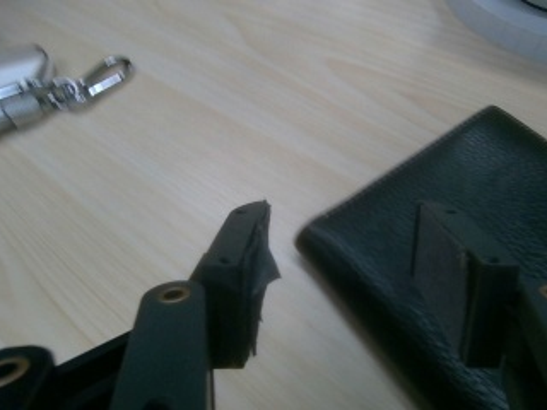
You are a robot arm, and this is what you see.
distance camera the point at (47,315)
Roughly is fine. approximately 16cm
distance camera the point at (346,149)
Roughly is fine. approximately 17cm
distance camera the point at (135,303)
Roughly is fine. approximately 16cm
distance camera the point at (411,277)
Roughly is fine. approximately 13cm
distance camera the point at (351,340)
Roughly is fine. approximately 13cm
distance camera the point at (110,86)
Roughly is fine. approximately 23cm
